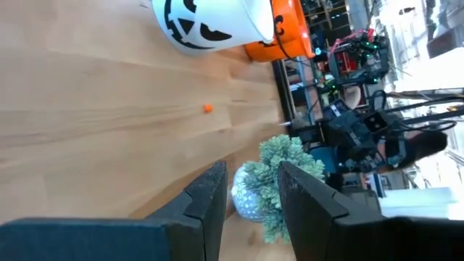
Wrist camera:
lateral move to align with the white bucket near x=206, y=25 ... left by 0.043 meters
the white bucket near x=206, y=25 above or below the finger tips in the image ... above
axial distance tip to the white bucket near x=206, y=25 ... 0.211 meters
